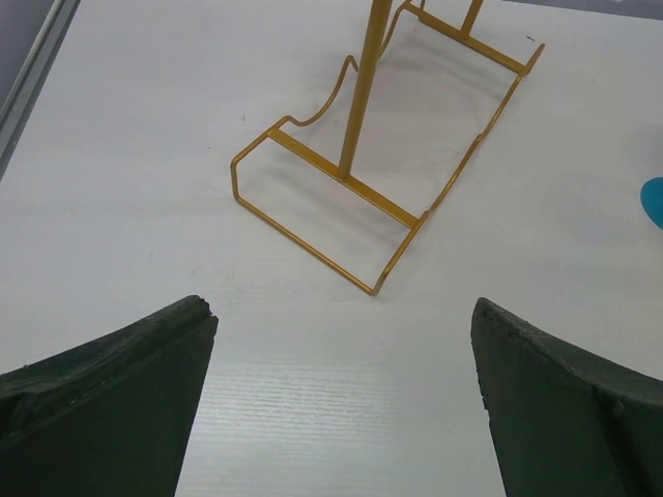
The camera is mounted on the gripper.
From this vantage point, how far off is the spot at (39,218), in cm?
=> 38.6
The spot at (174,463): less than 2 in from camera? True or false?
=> False.
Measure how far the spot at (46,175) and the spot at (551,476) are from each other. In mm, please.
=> 449
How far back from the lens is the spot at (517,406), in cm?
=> 10.2
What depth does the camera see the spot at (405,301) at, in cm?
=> 37.5
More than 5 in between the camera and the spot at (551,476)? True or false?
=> False.
